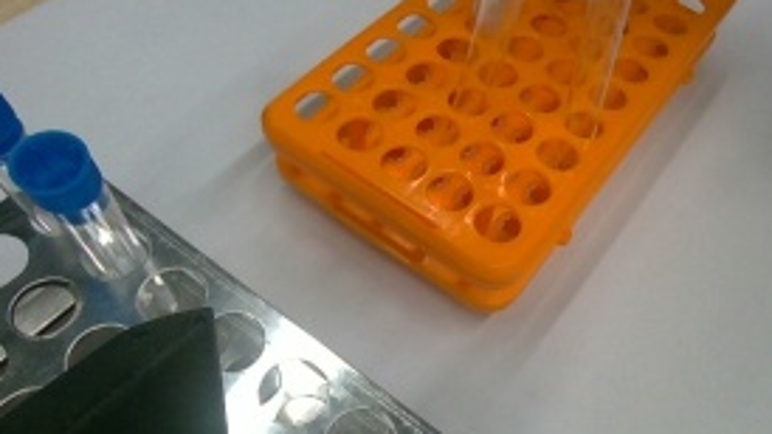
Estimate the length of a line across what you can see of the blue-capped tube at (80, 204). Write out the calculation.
Real size ≈ 1.5 cm
Edges: (60, 222), (105, 184)
Size in the image = √((105 − 60)² + (222 − 184)²) = 59 px
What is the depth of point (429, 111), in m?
0.254
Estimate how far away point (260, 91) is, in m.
0.313
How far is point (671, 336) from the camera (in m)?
0.273
